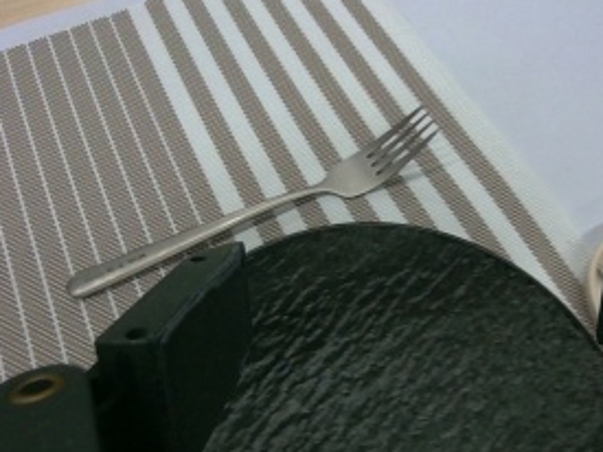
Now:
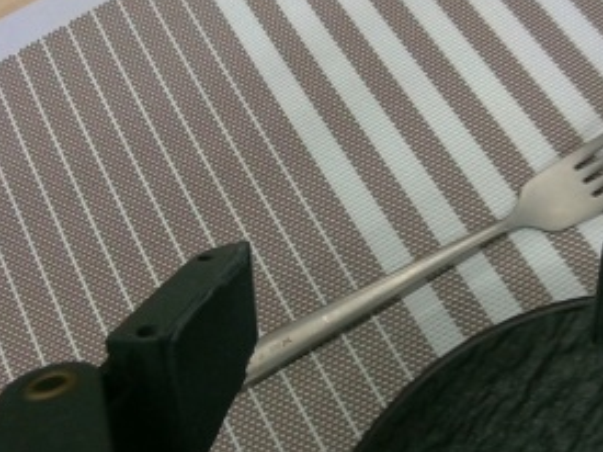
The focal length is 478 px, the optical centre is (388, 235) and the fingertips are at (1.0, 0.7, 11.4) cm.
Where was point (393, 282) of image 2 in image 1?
[229, 222]
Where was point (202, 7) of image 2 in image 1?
[129, 38]
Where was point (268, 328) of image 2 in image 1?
[133, 246]
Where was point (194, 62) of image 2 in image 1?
[115, 73]
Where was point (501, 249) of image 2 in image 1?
[309, 206]
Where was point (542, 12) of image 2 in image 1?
[348, 40]
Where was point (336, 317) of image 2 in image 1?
[183, 243]
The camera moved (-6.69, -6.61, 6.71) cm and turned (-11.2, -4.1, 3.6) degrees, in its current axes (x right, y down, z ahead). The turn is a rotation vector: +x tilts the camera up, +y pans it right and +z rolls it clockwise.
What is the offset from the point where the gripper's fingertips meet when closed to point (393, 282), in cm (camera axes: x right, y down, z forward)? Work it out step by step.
Same point in image 1: (229, 222)
Lens distortion: small
Corrected for the turn = (229, 222) rotated by (11.2, 4.1, -3.6) degrees = (260, 137)
Parallax in y = 137 - 282 = -145 px
Pixels from centre = 137 - 235 = -98 px
Depth = (focal length * move down - pixels from centre * move ahead) / parallax = (478 * (-6.61) - (-98) * 6.71) / (-145) = (-3159.58 - (-657.58)) / (-145) = -2502 / (-145) = 17.3 cm
Right of the camera = (x - centre x) * depth / focal length = (393 - 388) * 17.3 / 478 = 0.2 cm
Down from the camera = (y - centre y) * depth / focal length = (282 - 235) * 17.3 / 478 = 1.7 cm
From the fingertips = (right, down, depth) - fingertips = (0.2, 1.7, 17.3) - (1.0, 0.7, 11.4) = (-0.8, 1.0, 5.9) cm
Between the fingers? no
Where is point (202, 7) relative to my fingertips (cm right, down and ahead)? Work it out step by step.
Same point in image 1: (129, 38)
Lens distortion: small
Corrected for the turn = (129, 38) rotated by (11.2, 4.1, -3.6) degrees = (133, -54)
Parallax in x = 133 - 202 = -69 px
Pixels from centre = 133 - 388 = -255 px
Depth = (focal length * move right - pixels from centre * move ahead) / parallax = (478 * (-6.69) - (-255) * 6.71) / (-69) = (-3197.82 - (-1711.05)) / (-69) = -1486.77 / (-69) = 21.5 cm
Right of the camera = (x - centre x) * depth / focal length = (202 - 388) * 21.5 / 478 = -8.4 cm
Down from the camera = (y - centre y) * depth / focal length = (7 - 235) * 21.5 / 478 = -10.3 cm
From the fingertips = (right, down, depth) - fingertips = (-8.4, -10.3, 21.5) - (1.0, 0.7, 11.4) = (-9.4, -11.0, 10.1) cm
Between the fingers? no
